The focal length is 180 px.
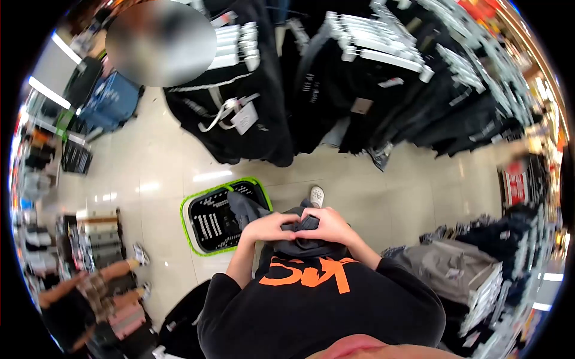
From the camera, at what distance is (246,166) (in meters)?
1.496

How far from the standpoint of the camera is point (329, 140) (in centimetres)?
140.1

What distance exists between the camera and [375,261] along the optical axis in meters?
0.356

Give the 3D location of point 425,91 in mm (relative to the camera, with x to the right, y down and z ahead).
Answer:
(597, -429, 578)

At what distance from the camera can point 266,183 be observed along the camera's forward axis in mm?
1579

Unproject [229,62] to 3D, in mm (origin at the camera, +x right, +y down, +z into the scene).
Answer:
(-155, -304, 354)

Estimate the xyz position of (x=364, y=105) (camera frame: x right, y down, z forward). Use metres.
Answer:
(0.283, -0.321, 0.637)

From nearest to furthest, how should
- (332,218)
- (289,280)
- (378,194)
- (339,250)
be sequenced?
(289,280) → (332,218) → (339,250) → (378,194)

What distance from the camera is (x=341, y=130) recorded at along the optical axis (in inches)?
48.82

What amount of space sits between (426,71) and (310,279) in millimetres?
659

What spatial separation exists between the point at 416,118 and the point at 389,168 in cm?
63.7

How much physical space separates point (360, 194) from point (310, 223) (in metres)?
1.178

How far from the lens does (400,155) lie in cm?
143.4

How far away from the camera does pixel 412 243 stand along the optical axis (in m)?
1.339

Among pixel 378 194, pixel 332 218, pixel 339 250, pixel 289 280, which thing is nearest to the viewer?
pixel 289 280

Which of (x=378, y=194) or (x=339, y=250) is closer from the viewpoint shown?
(x=339, y=250)

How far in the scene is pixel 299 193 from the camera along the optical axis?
1563mm

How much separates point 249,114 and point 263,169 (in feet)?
3.252

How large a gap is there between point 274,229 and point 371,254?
0.218 meters

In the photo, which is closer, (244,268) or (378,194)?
(244,268)

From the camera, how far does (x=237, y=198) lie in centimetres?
91.3

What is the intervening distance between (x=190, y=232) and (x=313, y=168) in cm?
104.0
